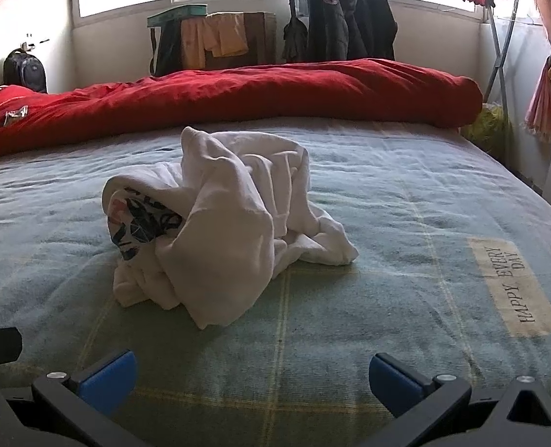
depth margin the green blanket located at (364,326) over the white shirt located at (218,223)	5.1cm
estimated 3D distance, point (538,298) to the green blanket located at (364,326)	20.6cm
deeper object, point (173,57) vs the clothes rack located at (345,24)	point (173,57)
sensor-to-point (550,406) distance	6.0cm
which farther point (291,429) vs point (422,130)	point (422,130)
point (252,82) observed depth	86.8cm
distance from camera to point (538,298)	30.2cm
